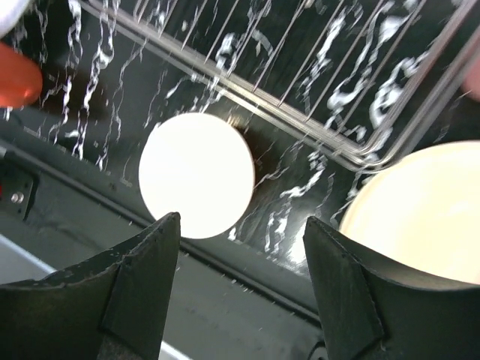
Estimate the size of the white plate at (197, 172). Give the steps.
Physical size ≈ 11.7 cm
Edge pixels: (196, 113), (196, 238)
Size in pixels = 238 − 113 = 125 px
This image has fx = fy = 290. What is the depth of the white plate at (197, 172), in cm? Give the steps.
Distance = focal length × physical size / size in pixels = 290 × 11.7 / 125 = 27.1 cm
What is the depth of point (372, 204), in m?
0.277
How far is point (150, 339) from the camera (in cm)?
10.3
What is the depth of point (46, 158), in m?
0.405
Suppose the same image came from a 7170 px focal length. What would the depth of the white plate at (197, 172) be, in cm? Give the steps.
Distance = focal length × physical size / size in pixels = 7170 × 11.7 / 125 = 671.1 cm
